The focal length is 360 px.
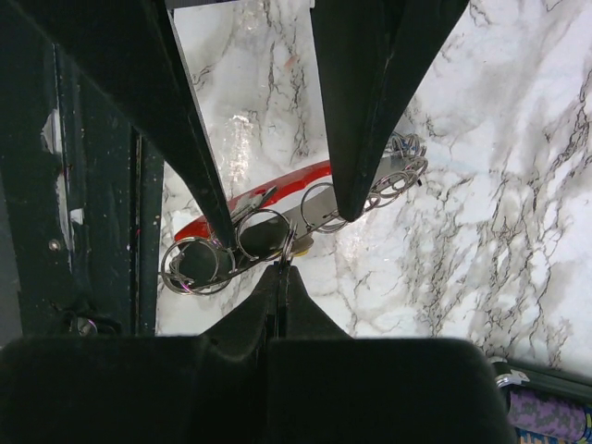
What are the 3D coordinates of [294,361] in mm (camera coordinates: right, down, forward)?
(0, 12, 33)

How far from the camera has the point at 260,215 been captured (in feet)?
0.558

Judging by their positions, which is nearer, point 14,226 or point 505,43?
point 505,43

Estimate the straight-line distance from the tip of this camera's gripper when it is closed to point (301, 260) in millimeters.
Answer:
182

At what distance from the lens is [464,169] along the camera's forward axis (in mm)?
280

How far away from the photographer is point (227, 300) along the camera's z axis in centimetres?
35.9

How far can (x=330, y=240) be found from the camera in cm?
31.9

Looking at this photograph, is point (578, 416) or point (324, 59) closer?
point (324, 59)

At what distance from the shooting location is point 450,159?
0.279m

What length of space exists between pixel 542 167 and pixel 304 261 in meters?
0.203

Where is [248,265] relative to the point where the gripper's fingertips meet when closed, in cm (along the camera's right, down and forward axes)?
(-1.4, -0.3, -0.2)

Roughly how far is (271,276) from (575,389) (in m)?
0.343

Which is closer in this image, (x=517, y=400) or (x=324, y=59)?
(x=324, y=59)

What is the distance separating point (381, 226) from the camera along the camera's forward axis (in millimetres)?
307

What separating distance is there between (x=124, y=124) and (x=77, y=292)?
0.634 ft

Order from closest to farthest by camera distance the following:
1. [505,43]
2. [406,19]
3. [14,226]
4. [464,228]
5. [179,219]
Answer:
1. [406,19]
2. [505,43]
3. [464,228]
4. [179,219]
5. [14,226]

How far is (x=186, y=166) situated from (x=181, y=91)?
2.1 centimetres

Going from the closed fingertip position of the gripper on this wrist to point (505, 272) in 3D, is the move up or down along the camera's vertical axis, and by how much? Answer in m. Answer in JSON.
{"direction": "down", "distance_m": 0.022}

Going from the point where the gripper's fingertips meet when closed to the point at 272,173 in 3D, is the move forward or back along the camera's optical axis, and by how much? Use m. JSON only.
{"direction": "forward", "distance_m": 0.152}

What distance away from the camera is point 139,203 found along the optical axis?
33.5 centimetres

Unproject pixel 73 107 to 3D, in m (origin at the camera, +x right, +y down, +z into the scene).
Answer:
(-0.187, -0.096, 0.298)

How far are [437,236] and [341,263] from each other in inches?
3.32

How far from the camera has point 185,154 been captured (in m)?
0.087

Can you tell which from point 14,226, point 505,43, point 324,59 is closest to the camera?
point 324,59

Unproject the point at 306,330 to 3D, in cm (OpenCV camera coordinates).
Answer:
(0.2, 2.4, 8.2)

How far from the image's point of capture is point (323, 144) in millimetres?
286

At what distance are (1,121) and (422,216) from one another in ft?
1.204
